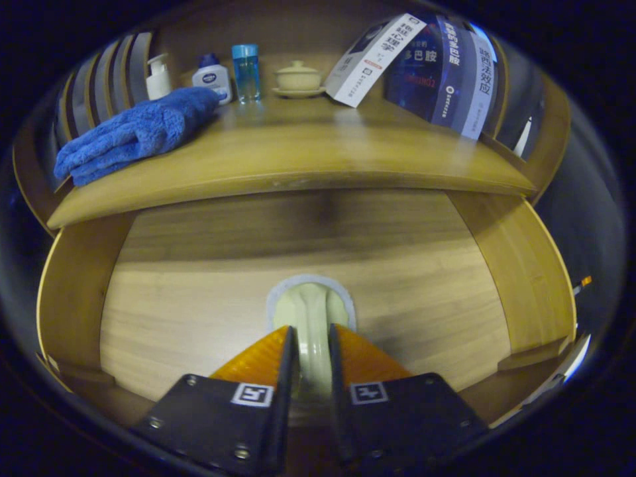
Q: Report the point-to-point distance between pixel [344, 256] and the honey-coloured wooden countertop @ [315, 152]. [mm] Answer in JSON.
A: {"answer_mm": 119}
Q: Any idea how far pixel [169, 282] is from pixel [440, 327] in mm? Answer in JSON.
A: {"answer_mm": 276}
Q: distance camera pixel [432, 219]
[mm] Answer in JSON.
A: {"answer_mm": 259}
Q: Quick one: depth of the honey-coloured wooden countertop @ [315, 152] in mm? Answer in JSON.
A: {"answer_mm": 140}
